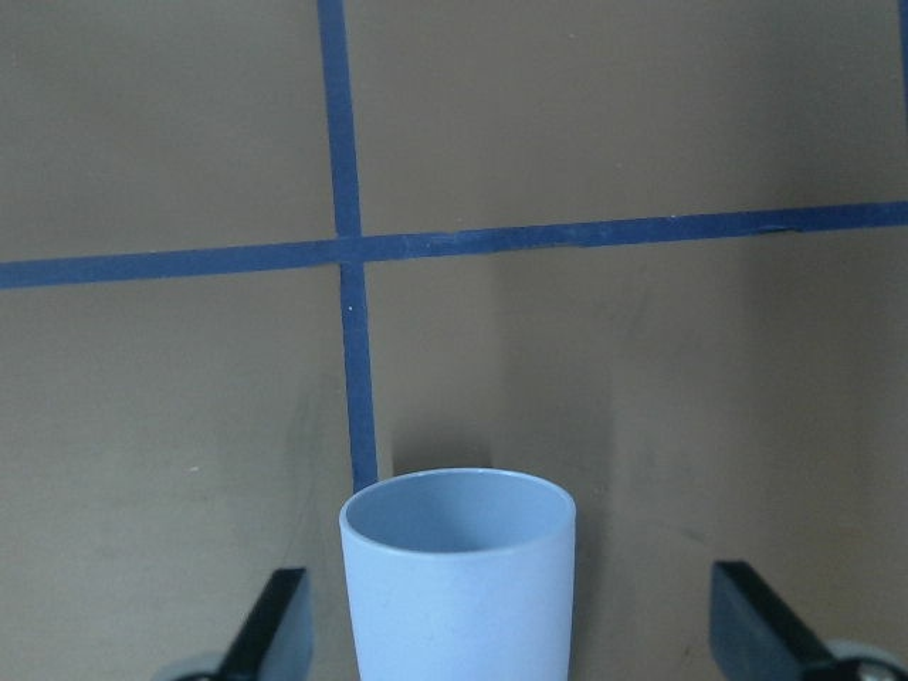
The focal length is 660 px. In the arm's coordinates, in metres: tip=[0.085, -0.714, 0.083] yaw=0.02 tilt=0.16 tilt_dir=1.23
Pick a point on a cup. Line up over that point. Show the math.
Cup: pixel (433, 603)
Going straight down, the gripper lands at: (497, 557)
Gap right in the image ≈ -0.018 m
Gap up in the image ≈ -0.013 m
Image right, in the arm's axes = (cos(yaw), sin(yaw)) = (cos(0.02), sin(0.02)) = (1.000, 0.020)
Image up, in the arm's axes = (-sin(yaw), cos(yaw)) = (-0.020, 1.000)
Move = gap right · image right + gap up · image up = -0.018 · (1.000, 0.020) + (-0.013) · (-0.020, 1.000) = (-0.018, -0.013) m
Goal = tip + move = (0.085, -0.714) + (-0.018, -0.013) = (0.067, -0.727) m
Length of the move = √((-0.018)² + (-0.013)²) = 0.022 m
Lined up already (within 0.02 m)? 0.022 ≥ 0.02, so no
